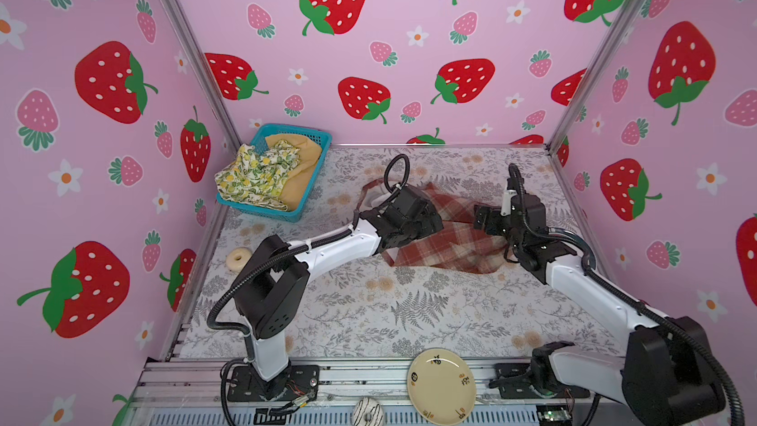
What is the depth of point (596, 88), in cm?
105.1
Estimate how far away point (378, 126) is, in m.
1.194
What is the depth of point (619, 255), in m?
0.937
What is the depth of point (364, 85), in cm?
109.0
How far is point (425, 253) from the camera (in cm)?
93.4
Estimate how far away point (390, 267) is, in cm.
93.2
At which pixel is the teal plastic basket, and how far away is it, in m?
(294, 214), 0.941 m
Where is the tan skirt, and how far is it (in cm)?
(296, 189), 109.5 cm
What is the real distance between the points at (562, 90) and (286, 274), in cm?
106.2
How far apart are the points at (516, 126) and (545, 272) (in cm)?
74.1
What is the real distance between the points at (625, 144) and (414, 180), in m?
0.612
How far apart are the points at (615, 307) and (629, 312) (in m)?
0.018
